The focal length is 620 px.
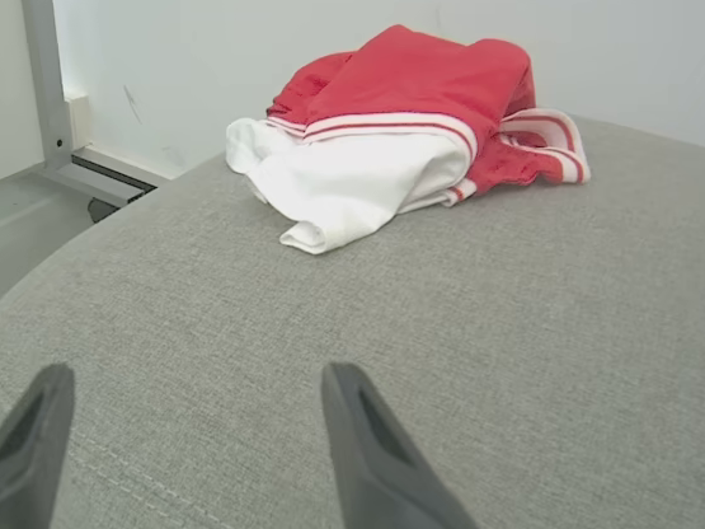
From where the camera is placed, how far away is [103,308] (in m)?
0.280

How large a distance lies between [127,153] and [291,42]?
340 mm

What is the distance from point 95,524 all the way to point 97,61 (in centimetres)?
90.2

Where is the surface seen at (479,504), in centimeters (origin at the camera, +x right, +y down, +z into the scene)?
(4.5, 8.4, 22.2)

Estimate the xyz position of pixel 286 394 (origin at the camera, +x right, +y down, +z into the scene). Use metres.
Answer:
(-0.026, 0.053, 0.248)

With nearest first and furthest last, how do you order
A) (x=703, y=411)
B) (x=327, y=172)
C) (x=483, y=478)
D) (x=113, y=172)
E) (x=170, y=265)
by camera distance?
(x=483, y=478) → (x=703, y=411) → (x=170, y=265) → (x=327, y=172) → (x=113, y=172)

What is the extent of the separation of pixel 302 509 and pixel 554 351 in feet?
0.421

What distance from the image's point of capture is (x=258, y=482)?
0.725 feet

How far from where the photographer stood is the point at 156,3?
882 millimetres

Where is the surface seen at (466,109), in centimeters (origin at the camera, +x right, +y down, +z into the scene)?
(5.9, -8.2, 37.7)

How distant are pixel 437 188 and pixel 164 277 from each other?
0.155m

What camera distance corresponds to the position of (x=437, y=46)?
45.0cm

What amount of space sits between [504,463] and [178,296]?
0.158m

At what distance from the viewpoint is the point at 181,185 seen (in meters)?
0.398

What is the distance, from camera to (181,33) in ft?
2.913

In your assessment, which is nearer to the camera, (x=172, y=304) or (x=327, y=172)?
(x=172, y=304)

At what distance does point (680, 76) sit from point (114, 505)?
2.246 ft

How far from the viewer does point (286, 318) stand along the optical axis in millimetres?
281

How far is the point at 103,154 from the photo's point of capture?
100.3cm

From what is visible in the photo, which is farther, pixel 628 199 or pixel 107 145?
pixel 107 145

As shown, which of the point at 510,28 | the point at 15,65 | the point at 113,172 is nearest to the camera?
the point at 510,28

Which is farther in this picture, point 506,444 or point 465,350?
point 465,350

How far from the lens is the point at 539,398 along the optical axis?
0.851ft
